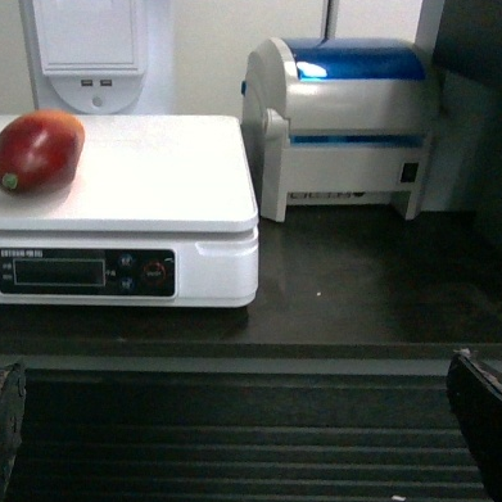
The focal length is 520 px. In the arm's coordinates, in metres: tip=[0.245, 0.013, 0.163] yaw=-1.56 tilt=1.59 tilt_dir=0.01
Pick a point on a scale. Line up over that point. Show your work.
Scale: at (34, 256)
Where the gripper would land: below the image
Error right in the image ≈ -0.121 m
Error up in the image ≈ 0.253 m
Image right, in the arm's axes = (cos(yaw), sin(yaw)) = (cos(-1.56), sin(-1.56)) = (0.011, -1.000)
Image up, in the arm's axes = (-sin(yaw), cos(yaw)) = (1.000, 0.011)
Move = error right × image right + error up × image up = -0.121 × (0.011, -1.000) + 0.253 × (1.000, 0.011) = (0.252, 0.124) m
New position = tip + move = (0.245, 0.013) + (0.252, 0.124) = (0.497, 0.137) m
Distance to move = √(0.252² + 0.124²) = 0.281 m
Lined up before the move (within 0.02 m)? 0.281 ≥ 0.02, so no
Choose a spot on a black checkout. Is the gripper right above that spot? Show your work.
Black checkout: at (339, 312)
Where the gripper would land: below the image
Error right in the image ≈ 0.116 m
Error up in the image ≈ 0.274 m
Image right, in the arm's axes = (cos(yaw), sin(yaw)) = (cos(-1.56), sin(-1.56)) = (0.011, -1.000)
Image up, in the arm's axes = (-sin(yaw), cos(yaw)) = (1.000, 0.011)
Move = error right × image right + error up × image up = 0.116 × (0.011, -1.000) + 0.274 × (1.000, 0.011) = (0.275, -0.113) m
New position = tip + move = (0.245, 0.013) + (0.275, -0.113) = (0.520, -0.100) m
Distance to move = √(0.275² + (-0.113)²) = 0.297 m
Lined up (within 0.02 m)? 0.297 ≥ 0.02, so no
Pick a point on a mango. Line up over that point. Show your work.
Mango: at (34, 152)
Where the gripper would land: below the image
Error right in the image ≈ -0.119 m
Error up in the image ≈ 0.279 m
Image right, in the arm's axes = (cos(yaw), sin(yaw)) = (cos(-1.56), sin(-1.56)) = (0.011, -1.000)
Image up, in the arm's axes = (-sin(yaw), cos(yaw)) = (1.000, 0.011)
Move = error right × image right + error up × image up = -0.119 × (0.011, -1.000) + 0.279 × (1.000, 0.011) = (0.278, 0.122) m
New position = tip + move = (0.245, 0.013) + (0.278, 0.122) = (0.523, 0.135) m
Distance to move = √(0.278² + 0.122²) = 0.304 m
Lined up before the move (within 0.02 m)? 0.304 ≥ 0.02, so no
